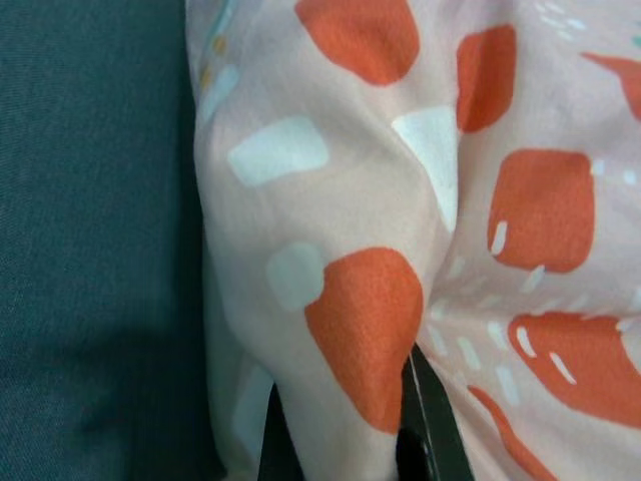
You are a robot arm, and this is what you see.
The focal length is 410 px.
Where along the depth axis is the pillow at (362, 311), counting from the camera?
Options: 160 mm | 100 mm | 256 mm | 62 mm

62 mm

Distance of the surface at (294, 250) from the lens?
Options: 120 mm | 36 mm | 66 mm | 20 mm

66 mm

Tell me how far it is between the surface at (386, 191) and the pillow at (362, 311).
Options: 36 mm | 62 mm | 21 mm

21 mm

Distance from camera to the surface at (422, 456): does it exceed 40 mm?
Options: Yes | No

Yes

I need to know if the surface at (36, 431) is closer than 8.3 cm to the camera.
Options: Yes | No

No

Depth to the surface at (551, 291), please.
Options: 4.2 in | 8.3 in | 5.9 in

4.2 in

